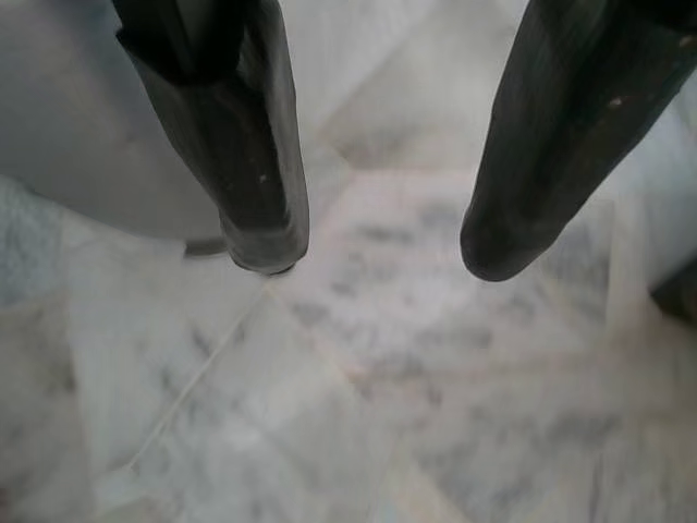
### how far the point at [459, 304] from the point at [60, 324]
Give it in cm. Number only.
55.9

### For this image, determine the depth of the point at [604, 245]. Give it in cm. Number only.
64.0

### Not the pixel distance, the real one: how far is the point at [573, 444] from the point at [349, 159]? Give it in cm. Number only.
53.5

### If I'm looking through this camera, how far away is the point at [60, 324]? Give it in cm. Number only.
59.1

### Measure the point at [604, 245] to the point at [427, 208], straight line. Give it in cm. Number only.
27.7

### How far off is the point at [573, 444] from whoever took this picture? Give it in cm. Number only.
63.6

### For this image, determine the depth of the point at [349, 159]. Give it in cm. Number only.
61.1

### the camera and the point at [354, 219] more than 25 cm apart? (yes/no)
yes

